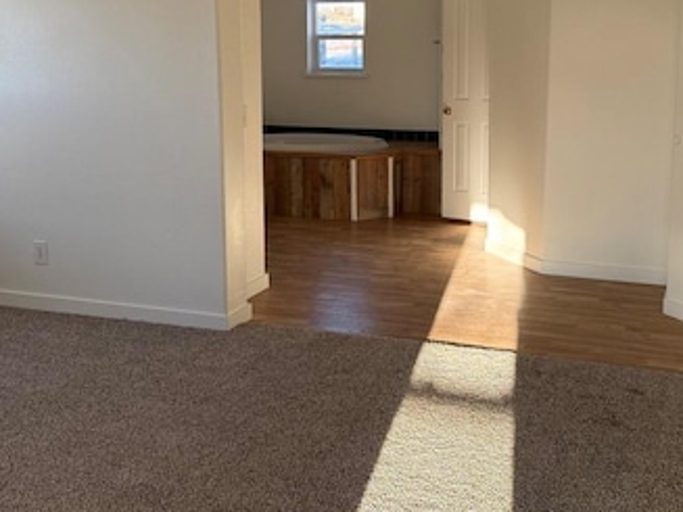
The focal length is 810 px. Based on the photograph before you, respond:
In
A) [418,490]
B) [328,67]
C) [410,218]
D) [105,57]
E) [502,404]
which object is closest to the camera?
[418,490]

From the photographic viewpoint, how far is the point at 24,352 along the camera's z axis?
3.96 meters

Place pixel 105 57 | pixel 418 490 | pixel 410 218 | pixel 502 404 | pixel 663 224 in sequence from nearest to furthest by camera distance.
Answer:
pixel 418 490, pixel 502 404, pixel 105 57, pixel 663 224, pixel 410 218

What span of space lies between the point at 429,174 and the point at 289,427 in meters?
4.33

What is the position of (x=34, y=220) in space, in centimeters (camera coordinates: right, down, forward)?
(-164, -20, 446)

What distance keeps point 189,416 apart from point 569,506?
1.46 m

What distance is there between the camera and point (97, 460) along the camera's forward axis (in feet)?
9.66

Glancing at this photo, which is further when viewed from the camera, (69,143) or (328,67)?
(328,67)

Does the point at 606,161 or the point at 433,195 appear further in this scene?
the point at 433,195

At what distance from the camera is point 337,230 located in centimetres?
650

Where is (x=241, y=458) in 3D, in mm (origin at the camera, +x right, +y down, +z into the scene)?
(-339, 686, 2922)

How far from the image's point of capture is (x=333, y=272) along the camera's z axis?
5.27m

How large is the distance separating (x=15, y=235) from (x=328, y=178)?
2.93 metres

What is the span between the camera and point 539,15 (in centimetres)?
489

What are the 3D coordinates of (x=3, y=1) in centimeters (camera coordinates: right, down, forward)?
(-175, -133, 419)

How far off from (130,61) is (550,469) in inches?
107

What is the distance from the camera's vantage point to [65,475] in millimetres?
2858

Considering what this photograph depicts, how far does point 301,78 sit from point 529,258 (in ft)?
13.5

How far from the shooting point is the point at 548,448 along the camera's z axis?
2.93 m

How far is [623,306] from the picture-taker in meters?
4.51

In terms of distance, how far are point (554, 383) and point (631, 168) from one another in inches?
76.8

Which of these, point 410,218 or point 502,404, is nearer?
point 502,404

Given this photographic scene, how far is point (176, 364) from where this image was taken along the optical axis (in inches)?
148
